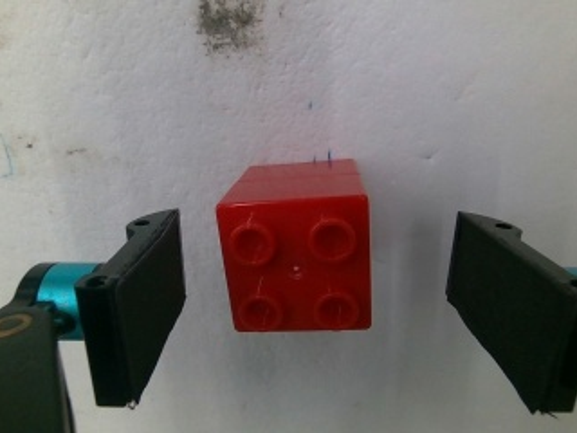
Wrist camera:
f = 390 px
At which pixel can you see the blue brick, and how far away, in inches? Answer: can't see any blue brick
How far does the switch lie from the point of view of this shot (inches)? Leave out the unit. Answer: no switch in view
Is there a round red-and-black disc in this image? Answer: nope
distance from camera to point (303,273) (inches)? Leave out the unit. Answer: 3.2
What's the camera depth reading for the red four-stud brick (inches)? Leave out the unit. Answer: 3.1
